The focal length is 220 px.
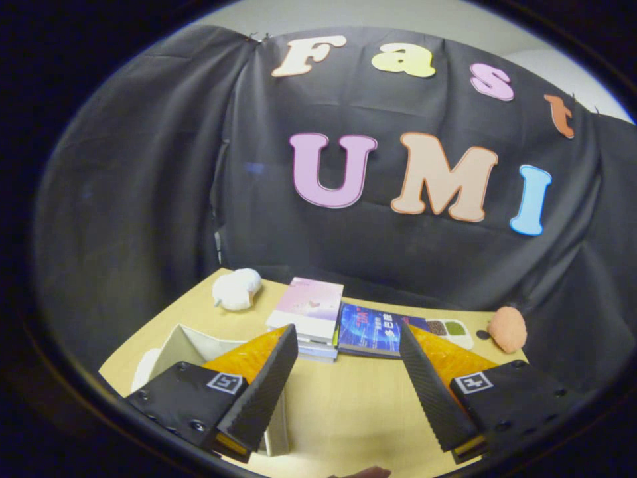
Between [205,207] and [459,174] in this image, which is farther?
[205,207]

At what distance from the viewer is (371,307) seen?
0.653 m

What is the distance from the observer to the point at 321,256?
0.859 m

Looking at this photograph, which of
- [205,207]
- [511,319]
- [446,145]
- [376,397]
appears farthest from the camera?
[205,207]

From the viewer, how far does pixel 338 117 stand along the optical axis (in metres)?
0.663

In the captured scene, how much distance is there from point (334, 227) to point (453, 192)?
45.6 centimetres

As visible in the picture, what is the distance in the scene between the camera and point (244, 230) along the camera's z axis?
91.7 centimetres

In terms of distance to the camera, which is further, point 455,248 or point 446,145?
point 455,248

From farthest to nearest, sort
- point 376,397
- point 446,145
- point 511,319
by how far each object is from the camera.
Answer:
point 446,145, point 511,319, point 376,397

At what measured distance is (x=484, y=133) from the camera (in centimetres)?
51.8

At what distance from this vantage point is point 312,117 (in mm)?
687

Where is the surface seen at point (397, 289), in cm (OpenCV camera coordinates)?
(31.3, 23.4, 80.7)

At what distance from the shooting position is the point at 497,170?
54.9 centimetres

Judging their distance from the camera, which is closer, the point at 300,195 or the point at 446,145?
the point at 446,145

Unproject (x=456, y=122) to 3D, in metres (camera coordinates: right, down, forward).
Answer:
(0.455, -0.485, 0.543)

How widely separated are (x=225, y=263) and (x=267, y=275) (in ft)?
0.779

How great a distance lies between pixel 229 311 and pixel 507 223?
1.031 metres

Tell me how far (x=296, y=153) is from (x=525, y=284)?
3.716ft

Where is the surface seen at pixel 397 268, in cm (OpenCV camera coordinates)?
(29.6, 12.9, 78.1)

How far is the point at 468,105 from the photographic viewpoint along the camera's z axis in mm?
496

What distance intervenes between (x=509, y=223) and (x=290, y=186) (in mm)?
857

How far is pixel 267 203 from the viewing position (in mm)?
848

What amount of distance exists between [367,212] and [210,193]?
0.668 m
